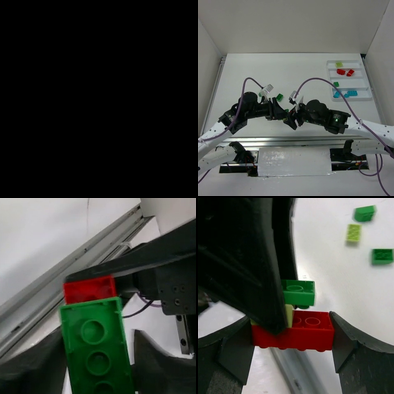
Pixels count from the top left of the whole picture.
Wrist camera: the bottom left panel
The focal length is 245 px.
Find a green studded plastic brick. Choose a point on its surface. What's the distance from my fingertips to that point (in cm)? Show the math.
Where the fingertips would meet: pixel (100, 332), depth ≈ 14.9 cm
Green studded plastic brick: pixel (99, 368), depth ≈ 12.4 cm
Forward = object depth - fingertip depth = 12.4 - 14.9 = -2.5 cm
Right of the fingertips ≈ 0.1 cm
Down from the fingertips ≈ 1.6 cm
Total distance = sqrt(forward^2 + right^2 + down^2) = sqrt((-2.5)^2 + 0.1^2 + 1.6^2) = 3.0 cm
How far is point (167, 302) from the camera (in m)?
0.192
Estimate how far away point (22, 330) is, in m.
0.388
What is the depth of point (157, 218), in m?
0.739
